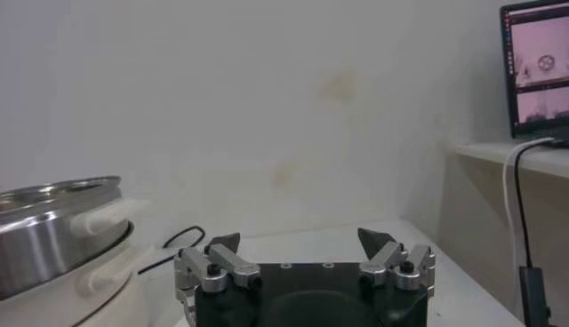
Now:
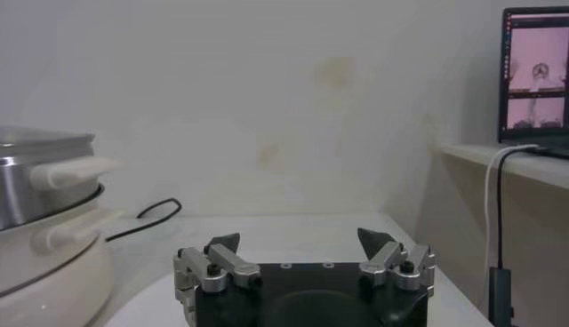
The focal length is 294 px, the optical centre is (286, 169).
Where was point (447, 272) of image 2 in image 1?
[473, 275]
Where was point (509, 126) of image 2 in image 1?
[522, 121]
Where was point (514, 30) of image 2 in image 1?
[513, 26]
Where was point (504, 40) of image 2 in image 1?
[504, 37]
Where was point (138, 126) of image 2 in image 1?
[156, 160]
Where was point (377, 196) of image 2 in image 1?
[395, 204]
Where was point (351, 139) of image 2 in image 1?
[363, 150]
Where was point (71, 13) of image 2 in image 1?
[88, 63]
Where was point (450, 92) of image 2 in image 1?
[456, 94]
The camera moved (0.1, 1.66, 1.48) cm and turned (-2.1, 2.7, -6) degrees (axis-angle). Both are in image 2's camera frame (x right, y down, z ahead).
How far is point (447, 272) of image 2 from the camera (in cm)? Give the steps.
Match in image 1: (473, 275)
Lens distortion: small
Corrected for the turn = (473, 275) rotated by (2.1, -2.7, 6) degrees = (441, 278)
Shift in x = 441 − 447 = -6 px, too small to triangulate
Depth ≈ 72.3 cm
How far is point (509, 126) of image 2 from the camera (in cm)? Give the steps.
Match in image 1: (522, 121)
Lens distortion: small
Corrected for the turn = (522, 121) rotated by (2.1, -2.7, 6) degrees = (505, 135)
Shift in y = 135 − 126 = 9 px, too small to triangulate
Depth ≈ 57.9 cm
